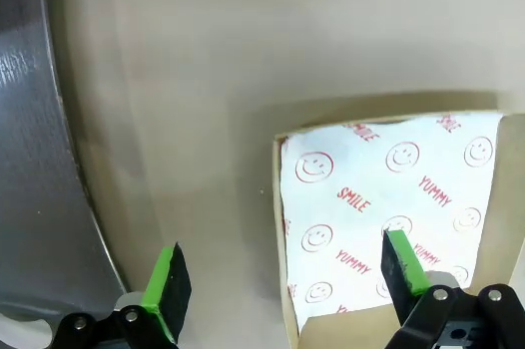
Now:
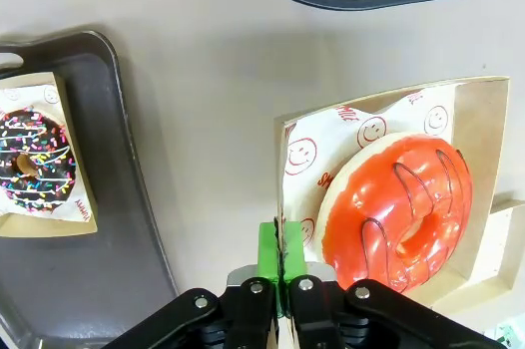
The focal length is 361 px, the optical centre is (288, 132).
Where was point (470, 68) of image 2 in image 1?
out of view
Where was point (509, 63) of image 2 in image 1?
out of view
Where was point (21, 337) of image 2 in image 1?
out of view
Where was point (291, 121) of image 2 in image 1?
moved
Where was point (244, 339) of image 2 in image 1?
on the gripper
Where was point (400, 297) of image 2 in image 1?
on the gripper
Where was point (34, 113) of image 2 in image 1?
out of view
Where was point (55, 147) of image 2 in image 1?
out of view
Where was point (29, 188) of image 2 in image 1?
out of view
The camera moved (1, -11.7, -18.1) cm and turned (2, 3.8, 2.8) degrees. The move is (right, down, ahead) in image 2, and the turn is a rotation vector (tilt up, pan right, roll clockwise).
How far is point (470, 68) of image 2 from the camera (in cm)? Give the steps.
Match in image 1: out of view, so can't triangulate
Depth ≈ 31.4 cm
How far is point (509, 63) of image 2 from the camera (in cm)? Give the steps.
Match in image 1: out of view, so can't triangulate
Depth ≈ 31.7 cm
